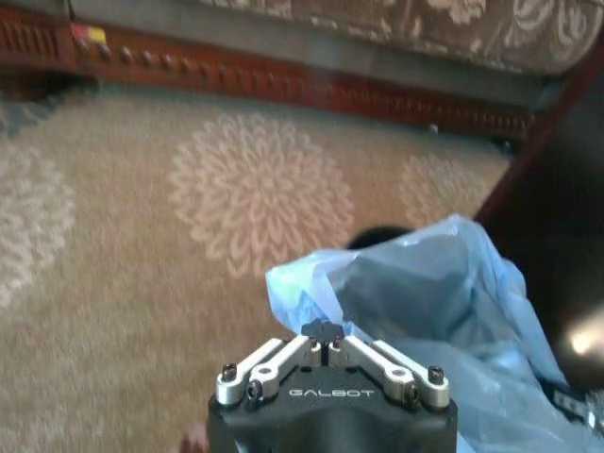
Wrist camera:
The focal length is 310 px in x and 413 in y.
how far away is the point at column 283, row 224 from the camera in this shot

The depth at the point at column 283, row 224 is 70 cm.

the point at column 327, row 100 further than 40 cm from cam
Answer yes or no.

Yes

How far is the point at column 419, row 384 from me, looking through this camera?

The camera is separated from the point at column 419, row 384 by 12 cm.

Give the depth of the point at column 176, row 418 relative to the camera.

From the lens, the point at column 176, row 418 is about 44 cm away.

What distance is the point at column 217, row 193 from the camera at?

The depth at the point at column 217, row 193 is 69 cm.

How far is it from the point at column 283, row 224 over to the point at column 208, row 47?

distance from the point at column 283, row 224 to the point at column 208, row 47 is roughly 35 cm

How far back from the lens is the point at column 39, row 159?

In this image, the depth of the point at column 39, row 159 is roughly 61 cm.

